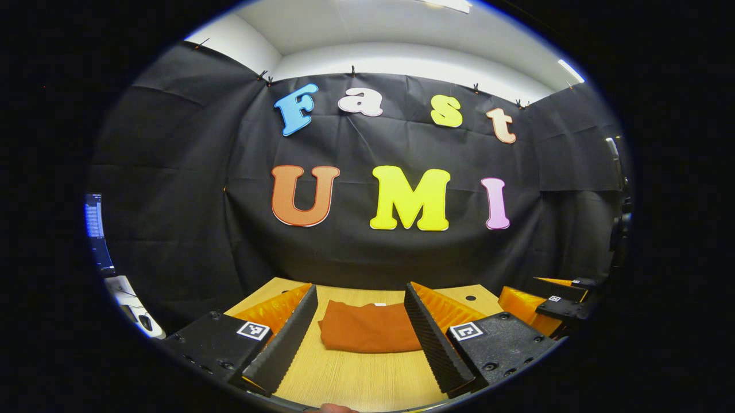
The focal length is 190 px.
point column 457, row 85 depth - 75.2 cm.
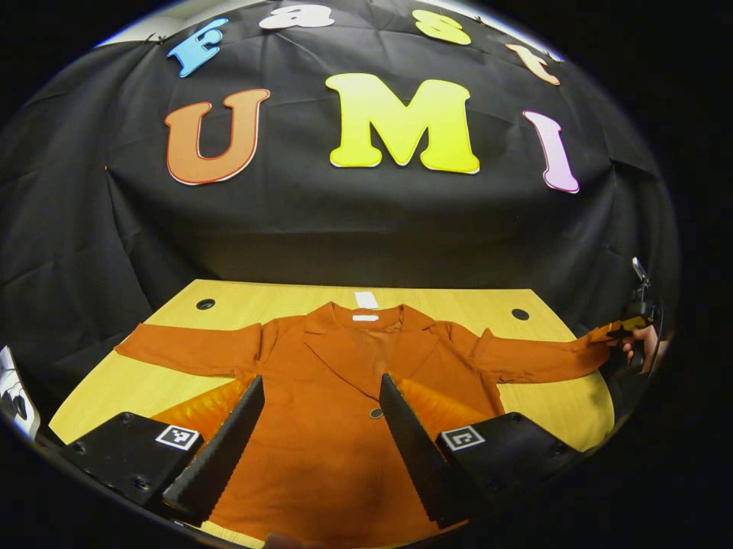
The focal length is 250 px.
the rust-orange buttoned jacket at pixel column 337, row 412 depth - 29.2 cm.
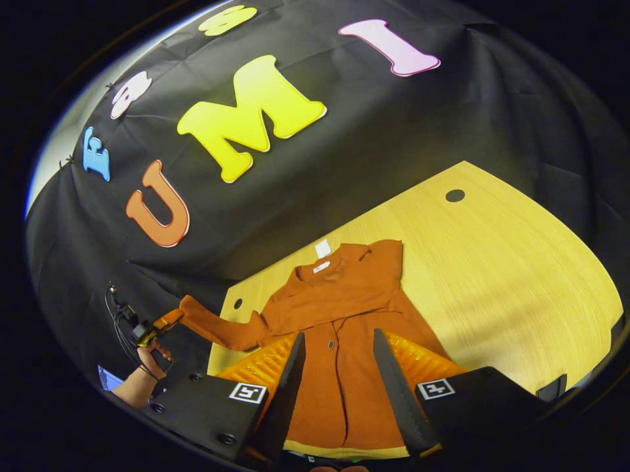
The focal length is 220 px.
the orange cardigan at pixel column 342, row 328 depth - 39.9 cm.
